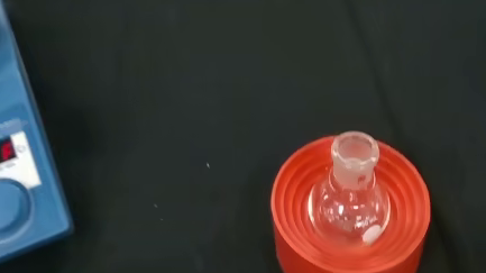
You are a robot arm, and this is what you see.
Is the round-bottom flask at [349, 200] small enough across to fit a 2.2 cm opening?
no
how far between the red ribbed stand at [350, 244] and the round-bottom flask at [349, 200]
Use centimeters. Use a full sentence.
The estimated distance from the round-bottom flask at [349, 200] to the red ribbed stand at [350, 244] is 2.7 cm.
